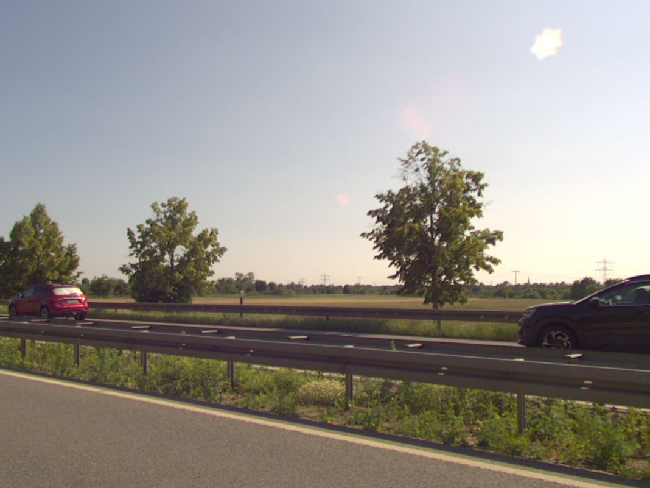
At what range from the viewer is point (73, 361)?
34.9ft

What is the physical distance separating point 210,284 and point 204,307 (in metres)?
8.69

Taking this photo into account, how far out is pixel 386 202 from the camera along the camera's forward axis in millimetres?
22625

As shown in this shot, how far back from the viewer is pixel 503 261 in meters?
21.5

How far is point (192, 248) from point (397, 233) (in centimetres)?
1413

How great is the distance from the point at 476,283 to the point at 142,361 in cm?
1451

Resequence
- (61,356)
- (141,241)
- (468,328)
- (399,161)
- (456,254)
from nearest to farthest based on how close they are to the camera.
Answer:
(61,356)
(468,328)
(456,254)
(399,161)
(141,241)

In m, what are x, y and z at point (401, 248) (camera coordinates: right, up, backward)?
(2.60, -0.17, -21.20)

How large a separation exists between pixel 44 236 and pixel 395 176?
2692cm

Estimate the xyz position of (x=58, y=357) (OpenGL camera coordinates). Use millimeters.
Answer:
(-5245, -2167, -11387)

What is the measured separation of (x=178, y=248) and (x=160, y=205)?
8.27 ft

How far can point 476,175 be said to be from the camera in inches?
904

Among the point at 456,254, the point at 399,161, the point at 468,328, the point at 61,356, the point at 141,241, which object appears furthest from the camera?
the point at 141,241

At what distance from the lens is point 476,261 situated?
21621 millimetres

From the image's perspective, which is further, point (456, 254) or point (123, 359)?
point (456, 254)

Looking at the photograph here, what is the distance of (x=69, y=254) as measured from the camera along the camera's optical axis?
41327mm

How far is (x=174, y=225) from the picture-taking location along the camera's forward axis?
106ft

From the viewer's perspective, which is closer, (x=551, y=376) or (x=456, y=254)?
(x=551, y=376)

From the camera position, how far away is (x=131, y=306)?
1038 inches

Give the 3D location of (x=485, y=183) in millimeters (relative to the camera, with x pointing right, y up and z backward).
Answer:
(5811, 2144, -23077)

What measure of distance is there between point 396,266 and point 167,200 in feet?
48.5

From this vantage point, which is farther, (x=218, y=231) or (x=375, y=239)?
(x=218, y=231)

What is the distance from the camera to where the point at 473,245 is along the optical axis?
813 inches
